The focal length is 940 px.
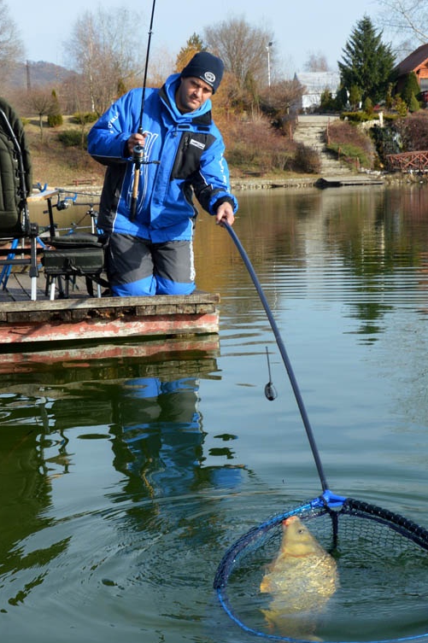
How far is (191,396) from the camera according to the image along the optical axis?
6.90 meters

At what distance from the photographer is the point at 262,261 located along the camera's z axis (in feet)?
50.4

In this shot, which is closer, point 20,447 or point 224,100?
point 20,447

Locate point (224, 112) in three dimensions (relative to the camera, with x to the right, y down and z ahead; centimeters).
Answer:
(63, -1276, 5673)

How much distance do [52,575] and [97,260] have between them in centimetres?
443

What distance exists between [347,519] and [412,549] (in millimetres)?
404

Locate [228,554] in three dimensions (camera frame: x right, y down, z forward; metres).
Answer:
(0.05, 0.89, 3.66)

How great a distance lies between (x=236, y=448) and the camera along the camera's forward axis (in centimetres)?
555

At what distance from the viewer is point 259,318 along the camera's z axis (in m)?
10.2

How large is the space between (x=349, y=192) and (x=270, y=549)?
120ft

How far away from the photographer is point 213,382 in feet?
24.0

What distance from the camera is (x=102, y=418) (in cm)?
637

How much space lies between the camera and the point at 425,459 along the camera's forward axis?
524cm

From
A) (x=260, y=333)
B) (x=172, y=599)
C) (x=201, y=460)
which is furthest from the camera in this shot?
(x=260, y=333)

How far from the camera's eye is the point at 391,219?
2353 cm

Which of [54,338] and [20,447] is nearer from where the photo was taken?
[20,447]

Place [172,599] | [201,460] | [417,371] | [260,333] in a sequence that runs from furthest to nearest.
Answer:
[260,333] → [417,371] → [201,460] → [172,599]

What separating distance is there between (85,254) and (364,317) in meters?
3.45

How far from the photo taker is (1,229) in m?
7.63

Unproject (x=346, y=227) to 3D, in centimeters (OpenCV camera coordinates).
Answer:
(305, -217, 2167)

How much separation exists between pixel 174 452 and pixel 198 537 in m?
1.35

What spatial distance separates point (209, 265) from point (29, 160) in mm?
8089

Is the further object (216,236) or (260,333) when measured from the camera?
(216,236)
